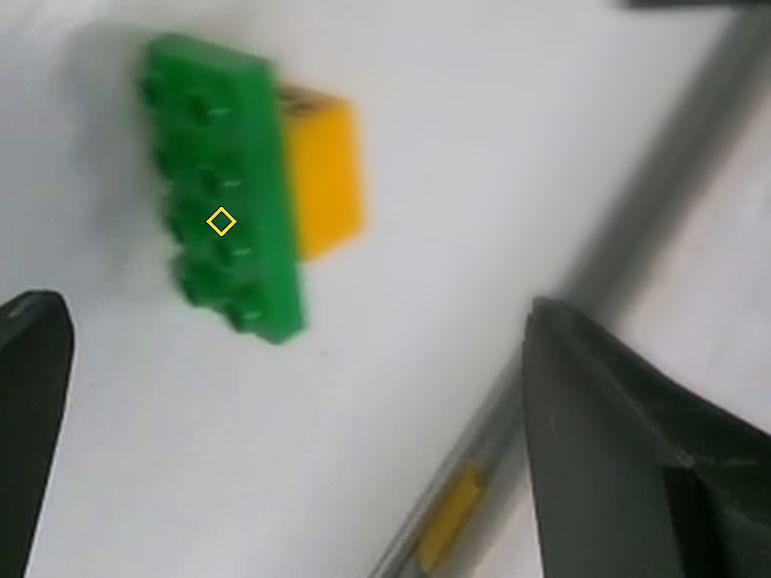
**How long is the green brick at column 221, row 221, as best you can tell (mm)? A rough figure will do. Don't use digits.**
sixty-three millimetres

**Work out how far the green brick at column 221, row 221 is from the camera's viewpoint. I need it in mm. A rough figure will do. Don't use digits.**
two hundred twenty-one millimetres

